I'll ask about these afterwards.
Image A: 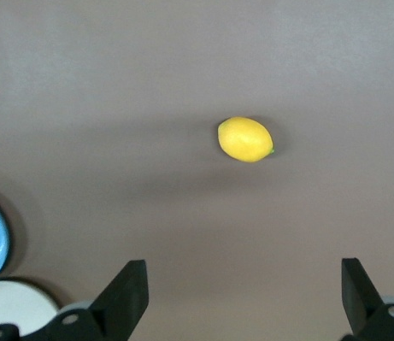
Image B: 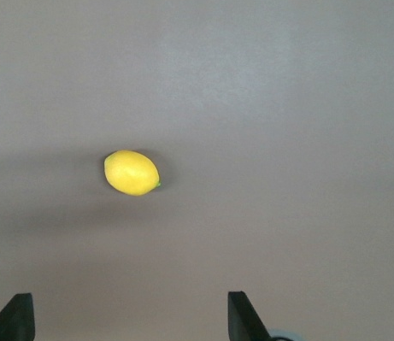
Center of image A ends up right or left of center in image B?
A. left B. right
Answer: A
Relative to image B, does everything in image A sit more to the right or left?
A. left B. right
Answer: B
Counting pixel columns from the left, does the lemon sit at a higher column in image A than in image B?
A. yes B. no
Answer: A
